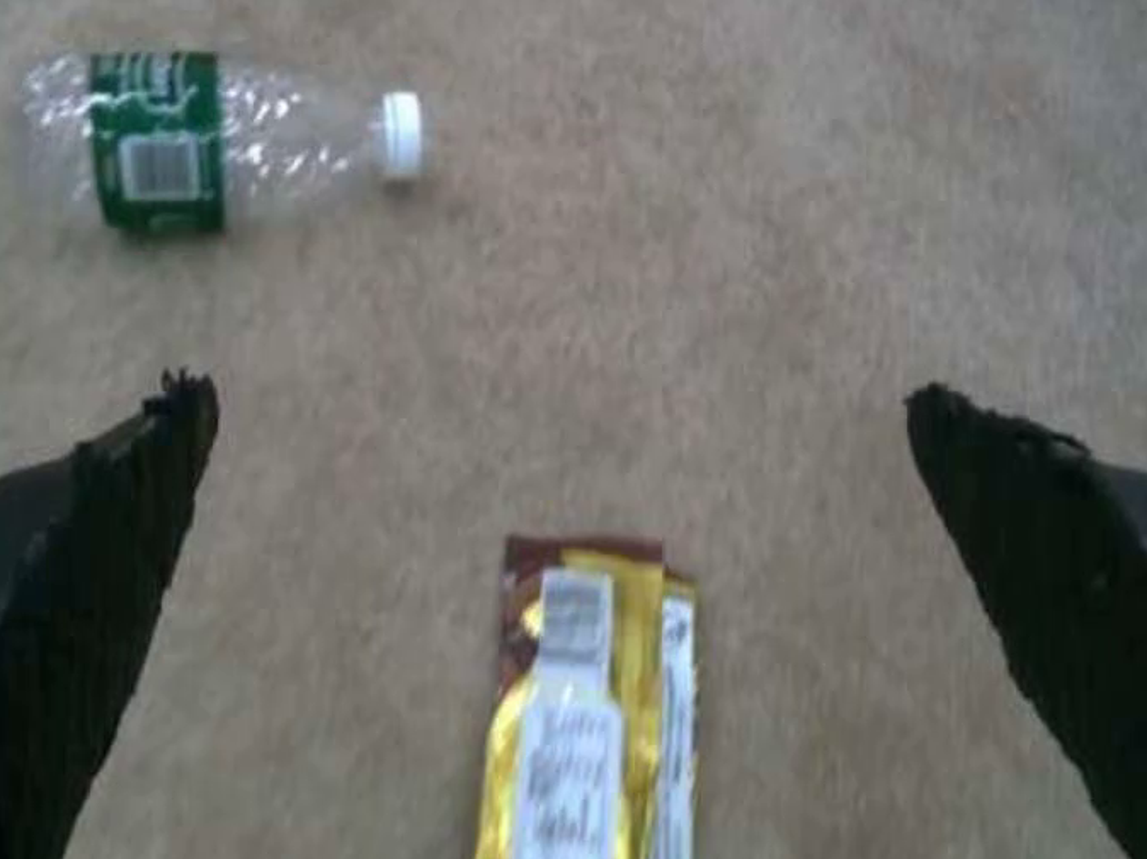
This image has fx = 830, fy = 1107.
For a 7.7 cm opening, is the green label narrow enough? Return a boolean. True
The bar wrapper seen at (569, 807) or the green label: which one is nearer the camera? bar wrapper
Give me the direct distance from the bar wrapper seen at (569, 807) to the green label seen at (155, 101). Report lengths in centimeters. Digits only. 27.7
